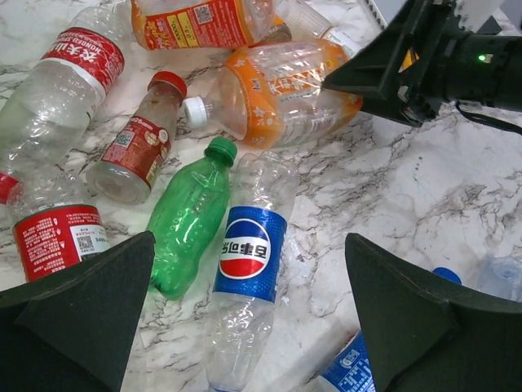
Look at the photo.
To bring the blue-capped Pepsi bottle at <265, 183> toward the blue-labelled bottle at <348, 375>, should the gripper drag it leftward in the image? no
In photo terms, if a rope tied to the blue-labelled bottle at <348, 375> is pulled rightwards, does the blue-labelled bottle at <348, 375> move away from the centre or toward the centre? away from the centre
